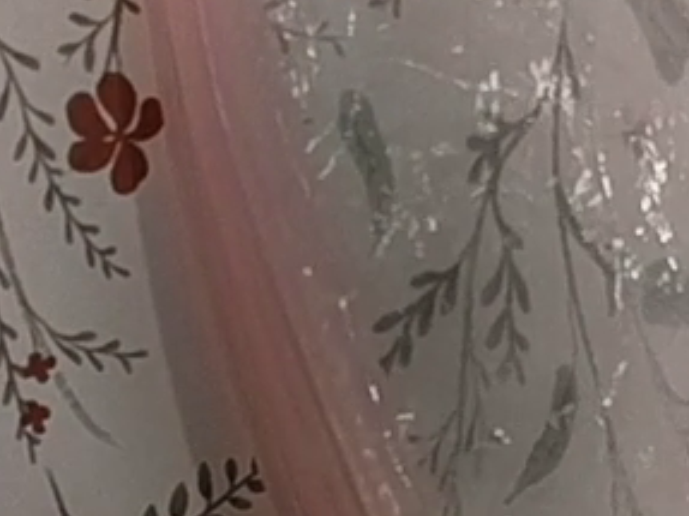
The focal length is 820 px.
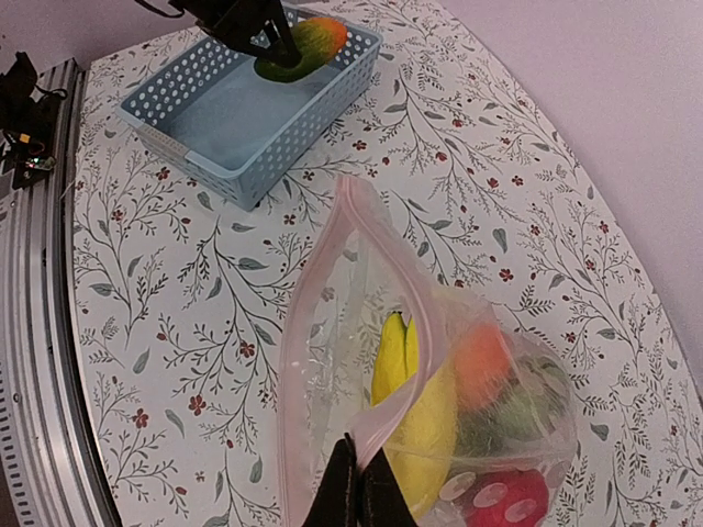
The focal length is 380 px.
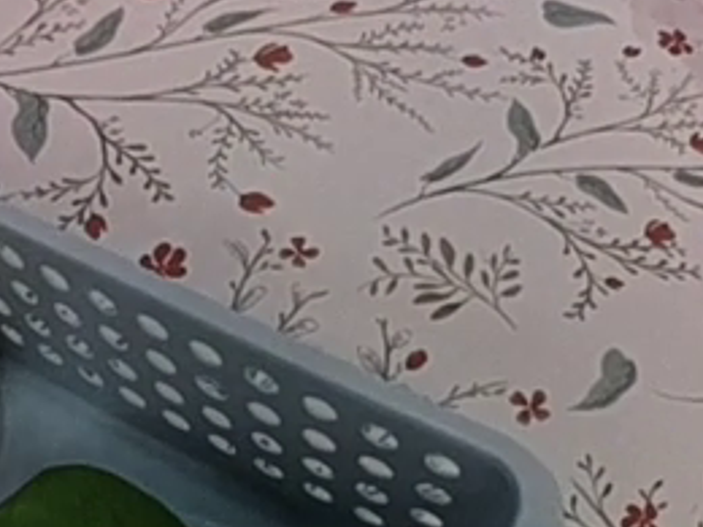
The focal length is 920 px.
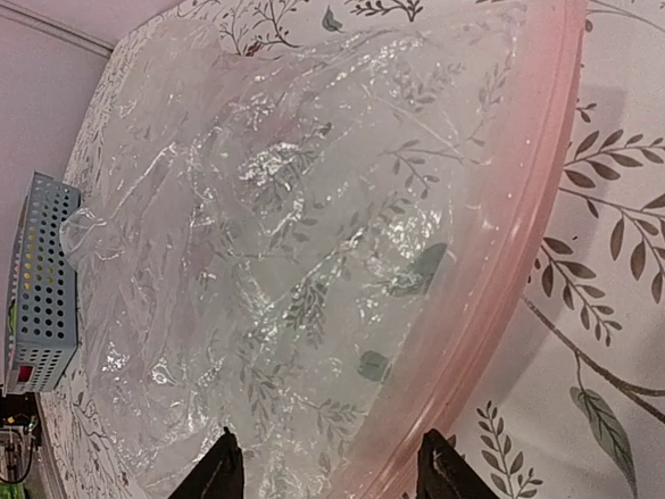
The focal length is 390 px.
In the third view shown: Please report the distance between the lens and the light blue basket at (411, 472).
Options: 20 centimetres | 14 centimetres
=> 20 centimetres
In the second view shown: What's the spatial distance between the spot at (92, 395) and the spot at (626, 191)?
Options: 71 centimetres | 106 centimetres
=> 71 centimetres
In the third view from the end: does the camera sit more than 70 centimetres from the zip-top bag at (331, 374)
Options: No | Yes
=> No
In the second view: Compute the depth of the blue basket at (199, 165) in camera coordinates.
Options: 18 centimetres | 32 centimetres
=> 32 centimetres
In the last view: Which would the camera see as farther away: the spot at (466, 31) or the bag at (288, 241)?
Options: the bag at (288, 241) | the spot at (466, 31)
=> the bag at (288, 241)
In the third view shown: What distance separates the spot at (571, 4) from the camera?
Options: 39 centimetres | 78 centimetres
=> 39 centimetres
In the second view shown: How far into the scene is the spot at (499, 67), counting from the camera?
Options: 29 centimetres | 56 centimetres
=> 56 centimetres
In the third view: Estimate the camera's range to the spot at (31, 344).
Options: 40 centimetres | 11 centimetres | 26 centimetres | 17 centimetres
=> 26 centimetres
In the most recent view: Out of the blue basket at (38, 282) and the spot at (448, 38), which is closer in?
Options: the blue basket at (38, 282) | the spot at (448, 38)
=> the spot at (448, 38)
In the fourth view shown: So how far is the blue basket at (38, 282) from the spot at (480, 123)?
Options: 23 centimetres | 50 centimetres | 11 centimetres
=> 50 centimetres
